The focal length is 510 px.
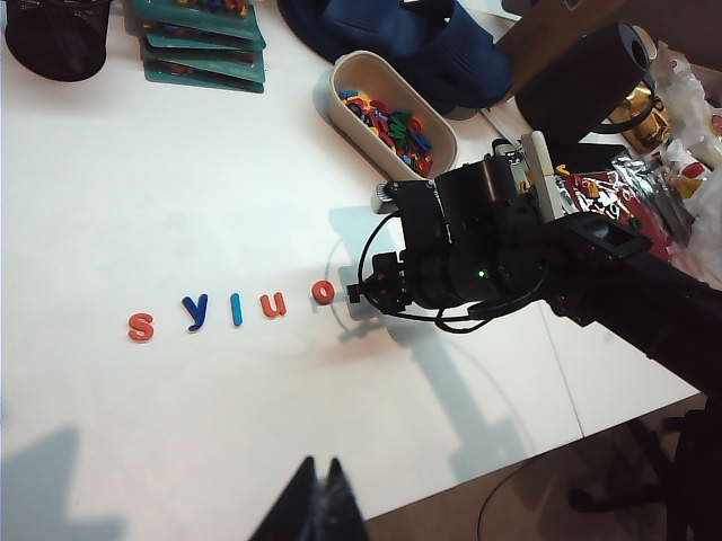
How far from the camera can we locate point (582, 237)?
13.71 inches

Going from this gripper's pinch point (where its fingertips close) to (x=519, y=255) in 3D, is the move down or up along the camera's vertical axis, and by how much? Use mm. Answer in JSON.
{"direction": "up", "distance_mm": 50}

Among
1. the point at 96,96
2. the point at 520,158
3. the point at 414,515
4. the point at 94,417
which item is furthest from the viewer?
the point at 414,515

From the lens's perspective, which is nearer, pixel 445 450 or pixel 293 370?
pixel 293 370

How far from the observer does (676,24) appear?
976 millimetres

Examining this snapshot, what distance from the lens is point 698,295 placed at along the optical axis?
0.319 metres

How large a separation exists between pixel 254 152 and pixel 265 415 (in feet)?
0.934

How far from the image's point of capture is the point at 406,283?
0.485 meters

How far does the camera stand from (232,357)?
482mm

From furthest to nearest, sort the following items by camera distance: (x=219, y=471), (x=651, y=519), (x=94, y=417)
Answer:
(x=651, y=519)
(x=219, y=471)
(x=94, y=417)

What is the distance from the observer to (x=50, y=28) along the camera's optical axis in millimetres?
466

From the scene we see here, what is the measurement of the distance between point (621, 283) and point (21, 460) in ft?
1.450

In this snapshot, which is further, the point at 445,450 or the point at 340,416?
the point at 445,450

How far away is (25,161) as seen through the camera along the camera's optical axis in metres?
0.452

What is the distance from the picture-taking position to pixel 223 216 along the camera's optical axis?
0.527 metres

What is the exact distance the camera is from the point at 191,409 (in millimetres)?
449

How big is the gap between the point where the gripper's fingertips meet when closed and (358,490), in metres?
0.437

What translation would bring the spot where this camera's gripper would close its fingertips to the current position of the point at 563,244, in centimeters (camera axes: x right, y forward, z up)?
(14.1, 25.7, 5.7)

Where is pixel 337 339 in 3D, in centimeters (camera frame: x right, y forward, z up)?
(-3.5, 54.3, -7.2)

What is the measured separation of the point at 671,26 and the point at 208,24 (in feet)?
2.916

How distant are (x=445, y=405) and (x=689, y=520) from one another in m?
1.141

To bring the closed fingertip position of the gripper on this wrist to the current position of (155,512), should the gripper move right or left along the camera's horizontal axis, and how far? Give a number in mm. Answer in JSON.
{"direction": "left", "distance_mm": 162}

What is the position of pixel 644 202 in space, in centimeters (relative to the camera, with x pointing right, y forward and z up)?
(49.2, 92.5, 12.5)

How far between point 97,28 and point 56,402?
13.70 inches

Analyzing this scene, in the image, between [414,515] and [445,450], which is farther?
[414,515]

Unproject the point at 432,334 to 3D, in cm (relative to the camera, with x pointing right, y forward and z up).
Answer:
(7.4, 60.7, -7.4)

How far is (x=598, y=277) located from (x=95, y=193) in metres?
0.431
